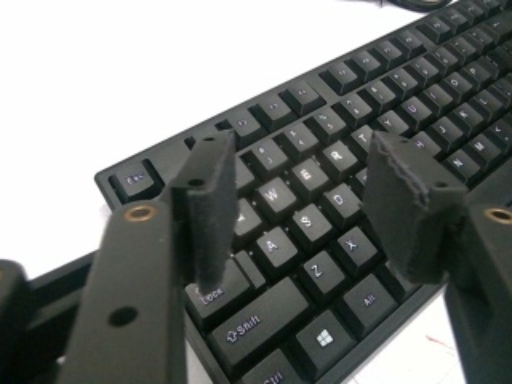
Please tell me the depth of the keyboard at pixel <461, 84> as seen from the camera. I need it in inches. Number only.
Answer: 7.9
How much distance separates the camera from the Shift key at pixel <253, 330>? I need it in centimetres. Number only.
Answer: 12.7
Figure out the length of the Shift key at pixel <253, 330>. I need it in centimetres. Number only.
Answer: 3.8
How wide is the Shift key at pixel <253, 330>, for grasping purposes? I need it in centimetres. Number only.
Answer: 1.7
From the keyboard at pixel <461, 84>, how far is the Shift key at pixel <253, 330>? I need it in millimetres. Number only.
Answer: 177
